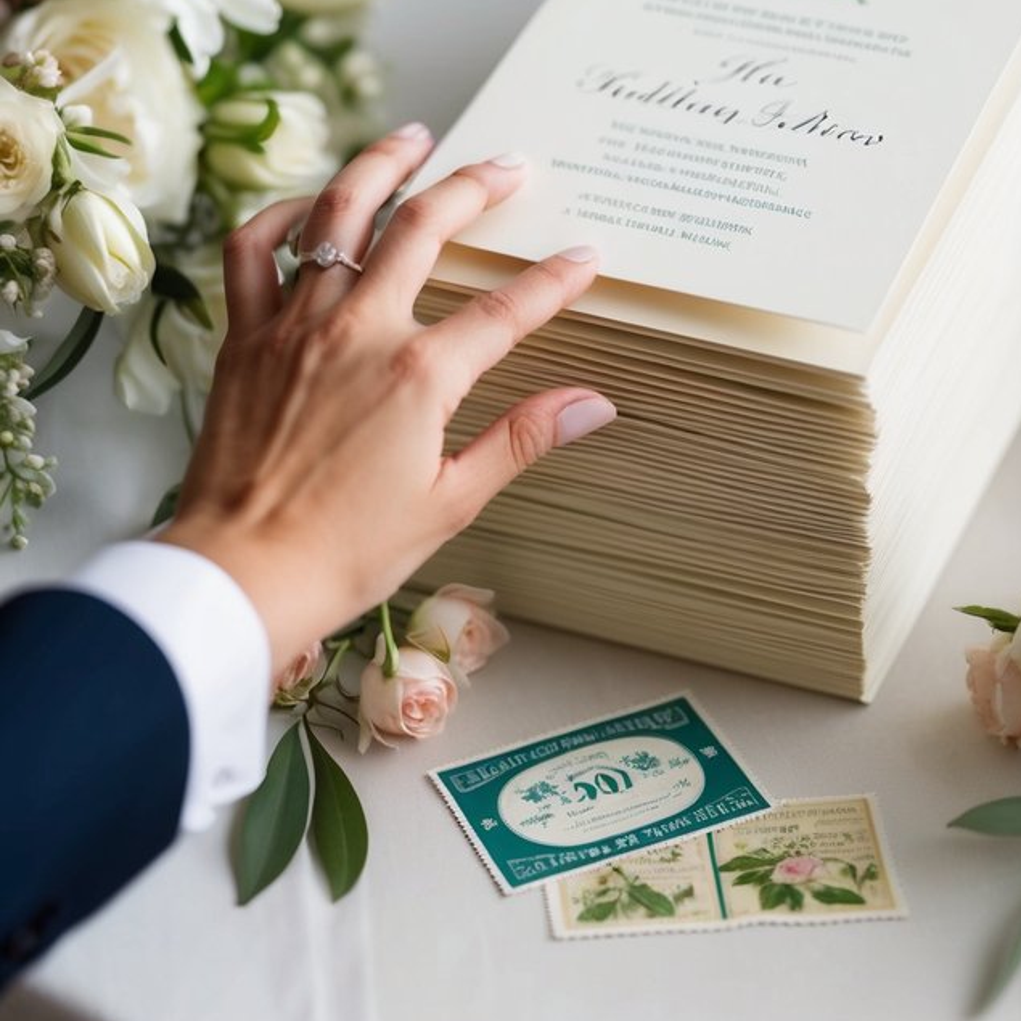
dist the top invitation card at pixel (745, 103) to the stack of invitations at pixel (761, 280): 76 mm
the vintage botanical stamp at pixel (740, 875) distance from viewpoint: 801 mm
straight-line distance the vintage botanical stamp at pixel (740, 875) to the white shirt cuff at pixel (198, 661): 152 mm
